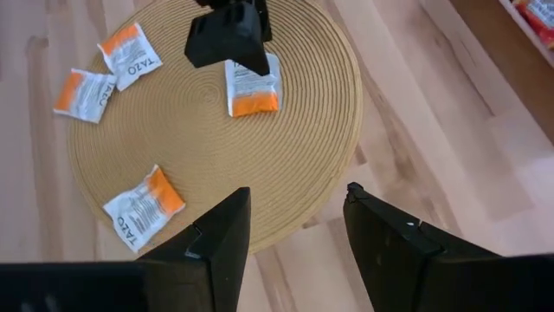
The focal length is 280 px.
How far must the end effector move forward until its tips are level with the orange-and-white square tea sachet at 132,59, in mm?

Approx. 289 mm.

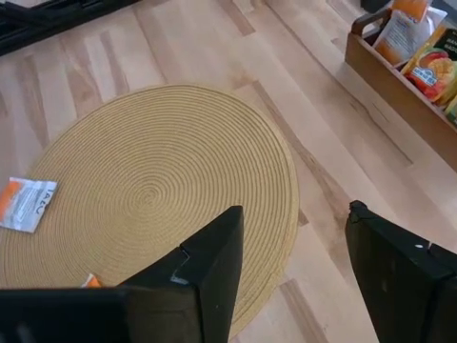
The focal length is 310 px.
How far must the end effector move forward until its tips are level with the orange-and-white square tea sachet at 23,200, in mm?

Approx. 253 mm.

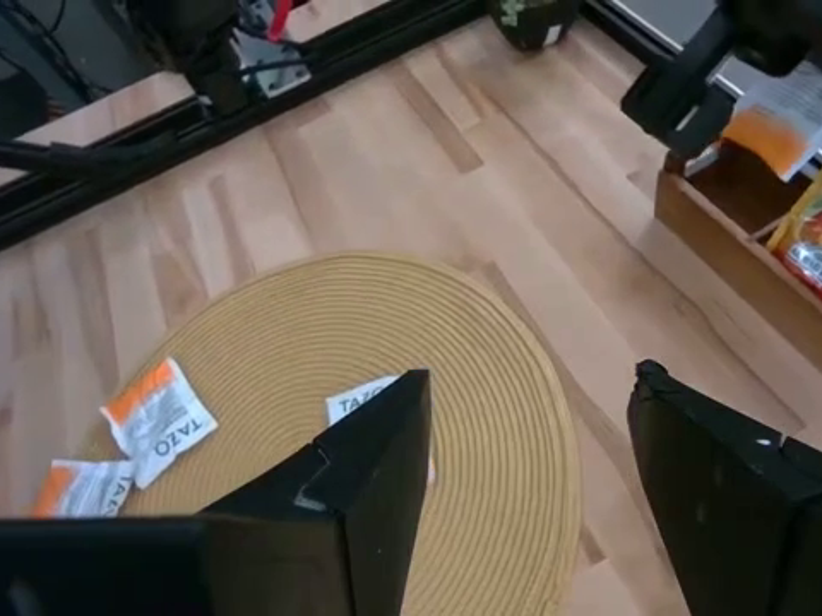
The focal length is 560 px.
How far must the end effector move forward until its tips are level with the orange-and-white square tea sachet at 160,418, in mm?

Approx. 255 mm.

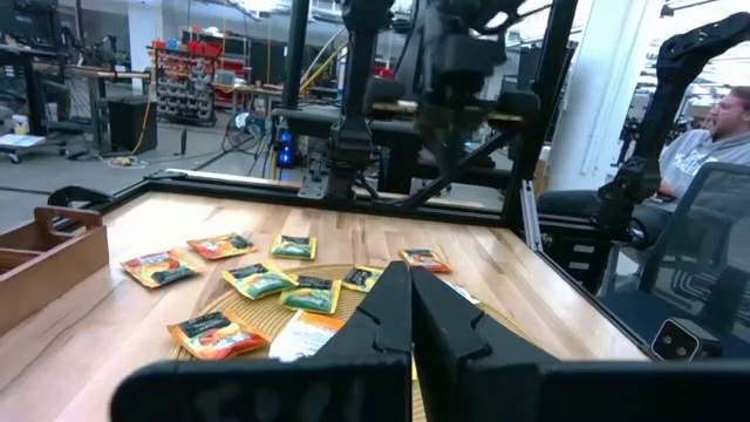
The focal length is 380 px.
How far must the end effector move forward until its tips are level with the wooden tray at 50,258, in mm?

Approx. 245 mm.

